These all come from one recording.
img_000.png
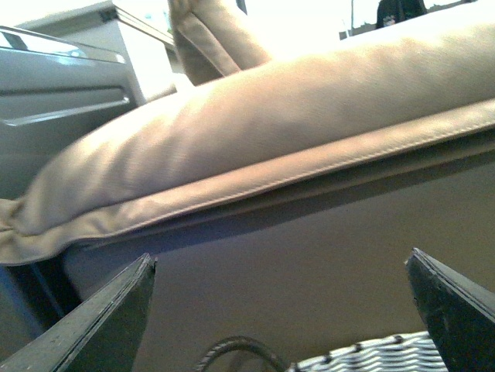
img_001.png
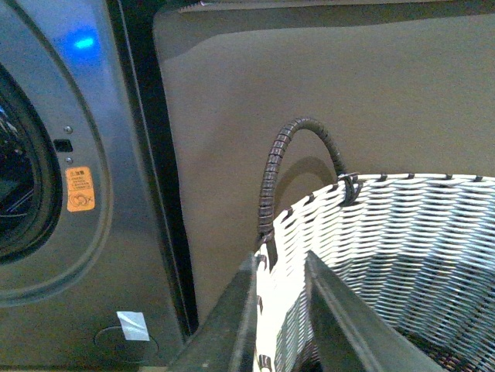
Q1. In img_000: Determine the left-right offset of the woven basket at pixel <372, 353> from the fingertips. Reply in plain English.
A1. 124 millimeters to the right.

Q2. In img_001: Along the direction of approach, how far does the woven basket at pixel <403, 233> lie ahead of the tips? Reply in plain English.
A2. 231 millimeters from the fingertips.

